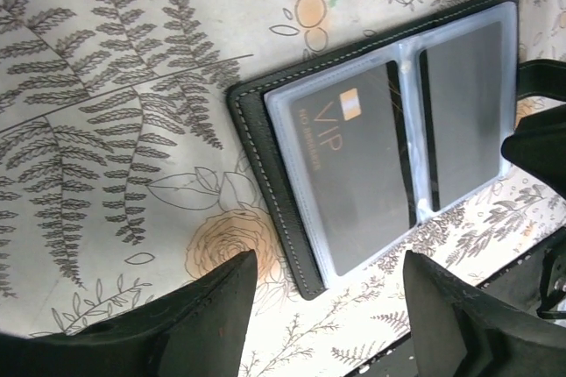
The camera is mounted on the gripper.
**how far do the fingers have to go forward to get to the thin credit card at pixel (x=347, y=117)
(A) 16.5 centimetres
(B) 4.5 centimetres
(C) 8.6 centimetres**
(B)

